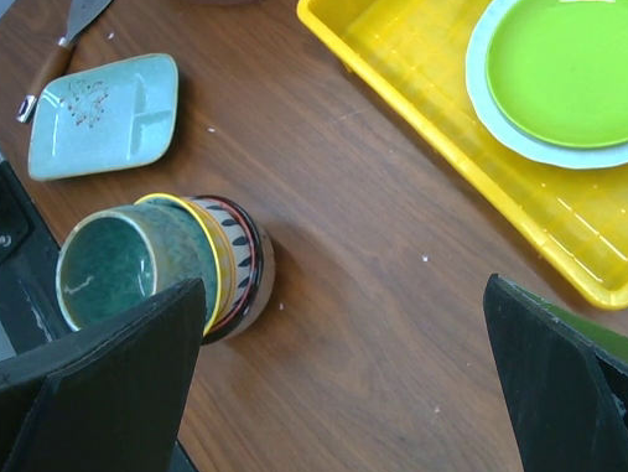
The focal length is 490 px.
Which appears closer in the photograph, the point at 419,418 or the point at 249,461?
the point at 419,418

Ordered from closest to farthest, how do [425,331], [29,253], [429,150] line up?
1. [425,331]
2. [429,150]
3. [29,253]

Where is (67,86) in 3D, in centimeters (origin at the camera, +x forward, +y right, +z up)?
(61.9, -30.5, 18.6)

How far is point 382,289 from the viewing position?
1.377ft

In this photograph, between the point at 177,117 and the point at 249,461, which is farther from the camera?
the point at 177,117

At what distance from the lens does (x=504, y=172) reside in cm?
39.3

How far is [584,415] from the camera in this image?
84 millimetres

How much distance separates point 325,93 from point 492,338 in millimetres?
390

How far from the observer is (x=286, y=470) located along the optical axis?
16.58 inches

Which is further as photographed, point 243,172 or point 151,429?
point 243,172

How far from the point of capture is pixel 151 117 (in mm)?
569

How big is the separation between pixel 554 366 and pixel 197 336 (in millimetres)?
97

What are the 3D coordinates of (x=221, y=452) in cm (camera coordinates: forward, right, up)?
(45.0, -8.4, -19.7)

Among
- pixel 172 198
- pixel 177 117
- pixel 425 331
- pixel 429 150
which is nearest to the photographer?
pixel 172 198

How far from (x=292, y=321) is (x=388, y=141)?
18.7cm

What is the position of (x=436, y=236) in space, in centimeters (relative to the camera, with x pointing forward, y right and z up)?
(41.0, 10.5, 0.0)

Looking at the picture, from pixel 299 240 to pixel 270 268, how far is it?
5.6cm

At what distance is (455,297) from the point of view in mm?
393

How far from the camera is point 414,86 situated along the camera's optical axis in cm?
44.3

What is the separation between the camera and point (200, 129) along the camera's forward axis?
0.544 meters

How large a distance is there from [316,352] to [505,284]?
1.050 feet

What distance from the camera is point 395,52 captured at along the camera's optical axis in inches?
18.09

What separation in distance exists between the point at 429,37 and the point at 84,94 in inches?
16.72
